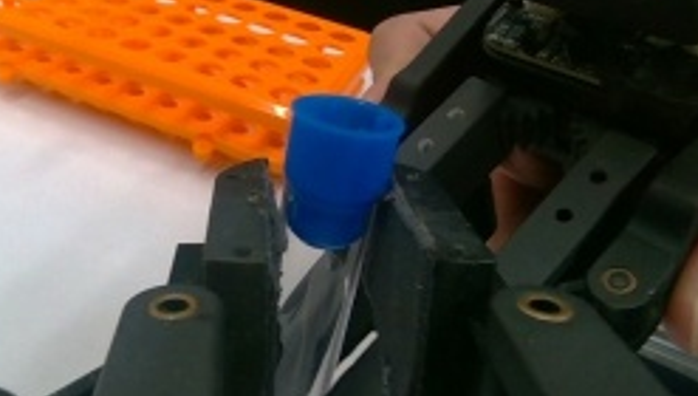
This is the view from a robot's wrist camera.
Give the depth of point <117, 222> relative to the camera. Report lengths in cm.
About 28.1 centimeters.
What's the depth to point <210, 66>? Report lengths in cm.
About 32.1 centimeters.
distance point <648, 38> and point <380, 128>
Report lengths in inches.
About 2.6 inches.
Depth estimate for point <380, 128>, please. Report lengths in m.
About 0.098 meters.
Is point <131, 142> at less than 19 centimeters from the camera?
No.
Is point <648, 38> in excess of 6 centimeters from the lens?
Yes.
